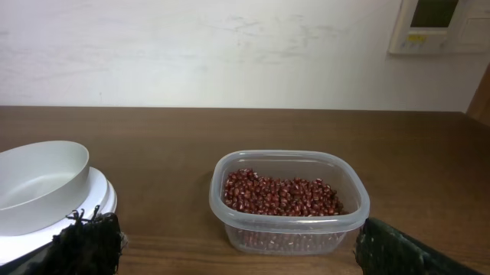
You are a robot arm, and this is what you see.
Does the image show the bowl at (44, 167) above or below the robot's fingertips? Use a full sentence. The bowl at (44, 167) appears above the robot's fingertips in the image.
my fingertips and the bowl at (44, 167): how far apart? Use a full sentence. The gap from the gripper tips to the bowl at (44, 167) is around 0.329 m.
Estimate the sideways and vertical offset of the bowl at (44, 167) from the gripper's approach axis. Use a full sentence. In gripper coordinates, pointing the fingers straight at the bowl at (44, 167) calls for a shift of 0.250 m to the left and 0.092 m down.
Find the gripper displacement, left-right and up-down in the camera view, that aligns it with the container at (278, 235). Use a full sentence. Centering the claw on the container at (278, 235) means moving it 0.034 m to the right and 0.115 m down.
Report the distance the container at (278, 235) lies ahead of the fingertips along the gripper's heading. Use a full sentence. Ignoring sideways offset, the container at (278, 235) is ahead of the fingertips along the tool axis by 0.107 m.
